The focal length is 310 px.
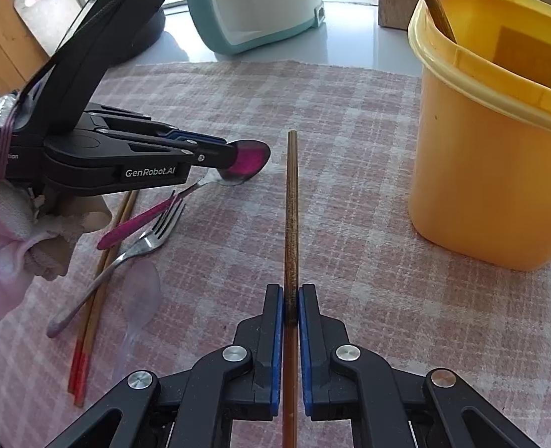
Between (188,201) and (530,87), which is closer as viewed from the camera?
(530,87)

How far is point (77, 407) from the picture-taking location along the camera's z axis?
179mm

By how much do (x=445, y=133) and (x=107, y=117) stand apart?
0.641 ft

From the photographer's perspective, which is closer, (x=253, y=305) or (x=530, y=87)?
(x=530, y=87)

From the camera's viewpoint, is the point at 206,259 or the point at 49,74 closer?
the point at 49,74

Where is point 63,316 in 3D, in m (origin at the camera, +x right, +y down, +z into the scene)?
(-0.193, 0.085, 0.221)

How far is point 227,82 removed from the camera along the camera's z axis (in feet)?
1.03

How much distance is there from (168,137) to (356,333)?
0.591 ft

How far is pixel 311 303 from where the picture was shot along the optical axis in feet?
0.35

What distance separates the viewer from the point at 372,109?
0.26 meters

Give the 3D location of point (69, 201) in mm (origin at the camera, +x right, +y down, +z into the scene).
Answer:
(-118, -12, 146)

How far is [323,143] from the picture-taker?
0.810ft

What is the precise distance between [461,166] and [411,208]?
0.256ft

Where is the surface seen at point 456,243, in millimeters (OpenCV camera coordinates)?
(113, 13, 169)

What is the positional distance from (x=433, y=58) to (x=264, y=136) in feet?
0.63

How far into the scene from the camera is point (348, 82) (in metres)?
0.28

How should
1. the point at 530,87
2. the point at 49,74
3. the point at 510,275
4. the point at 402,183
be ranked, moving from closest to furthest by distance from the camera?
1. the point at 530,87
2. the point at 49,74
3. the point at 510,275
4. the point at 402,183

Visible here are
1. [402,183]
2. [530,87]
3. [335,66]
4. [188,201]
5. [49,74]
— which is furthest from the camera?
[335,66]

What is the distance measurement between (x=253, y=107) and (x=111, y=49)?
0.19 metres

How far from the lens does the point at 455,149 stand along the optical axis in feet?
0.35

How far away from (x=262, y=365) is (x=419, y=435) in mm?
47

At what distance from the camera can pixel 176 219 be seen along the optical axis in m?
0.24

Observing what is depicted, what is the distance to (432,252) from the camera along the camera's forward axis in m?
0.19
